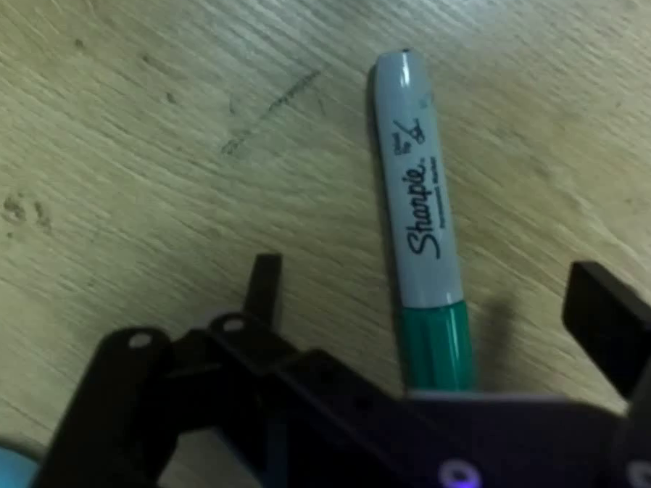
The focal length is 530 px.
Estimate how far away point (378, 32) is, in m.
0.179
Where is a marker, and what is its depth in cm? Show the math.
Pixel: (421, 197)
Edges: (388, 226), (450, 218)
Size in pixels = √((450 − 388)² + (226 − 218)²) = 63 px
Physical size ≈ 2.0 cm
Distance from the camera = focal length × physical size / size in pixels = 530 × 2.0 / 63 = 16.8 cm
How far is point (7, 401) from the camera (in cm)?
19.2
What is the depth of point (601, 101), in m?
0.183
